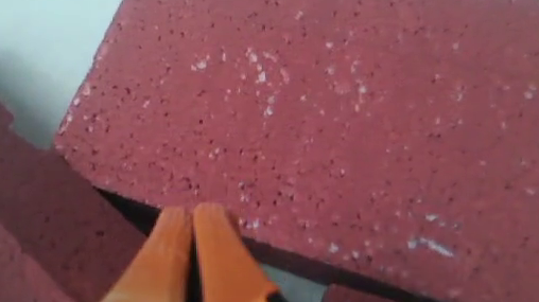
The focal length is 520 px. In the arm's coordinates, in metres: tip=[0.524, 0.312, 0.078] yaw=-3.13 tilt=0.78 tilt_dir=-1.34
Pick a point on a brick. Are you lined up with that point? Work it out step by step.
Brick: pixel (351, 106)
Where the gripper would land, going straight down: (223, 266)
Offset right in the picture ≈ 0.045 m
Offset up in the picture ≈ 0.054 m
Picture right, in the arm's axes = (cos(yaw), sin(yaw)) = (cos(-3.13), sin(-3.13)) = (-1.000, -0.012)
Picture up, in the arm's axes = (-sin(yaw), cos(yaw)) = (0.012, -1.000)
Move = offset right * picture right + offset up * picture up = 0.045 * (-1.000, -0.012) + 0.054 * (0.012, -1.000) = (-0.044, -0.055) m
Target = tip + move = (0.524, 0.312) + (-0.044, -0.055) = (0.480, 0.257) m
Distance to move = sqrt((-0.044)^2 + (-0.055)^2) = 0.070 m
Lined up (within 0.02 m)? 0.070 >= 0.02, so no
